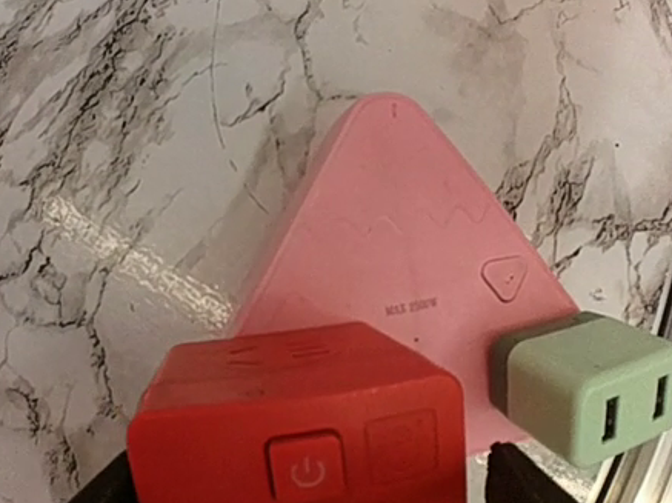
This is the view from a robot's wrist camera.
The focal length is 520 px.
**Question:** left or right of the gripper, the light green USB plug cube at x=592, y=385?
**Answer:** Right, I think.

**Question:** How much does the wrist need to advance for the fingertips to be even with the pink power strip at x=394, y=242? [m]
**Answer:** About 0.065 meters.

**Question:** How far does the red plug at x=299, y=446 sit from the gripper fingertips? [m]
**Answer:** 0.023 meters in a straight line.

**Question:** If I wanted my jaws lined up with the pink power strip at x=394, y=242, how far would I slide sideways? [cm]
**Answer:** That's 2.1 centimeters right.

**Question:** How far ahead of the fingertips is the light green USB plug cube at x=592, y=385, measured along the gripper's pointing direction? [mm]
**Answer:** About 14 millimeters along the axis.

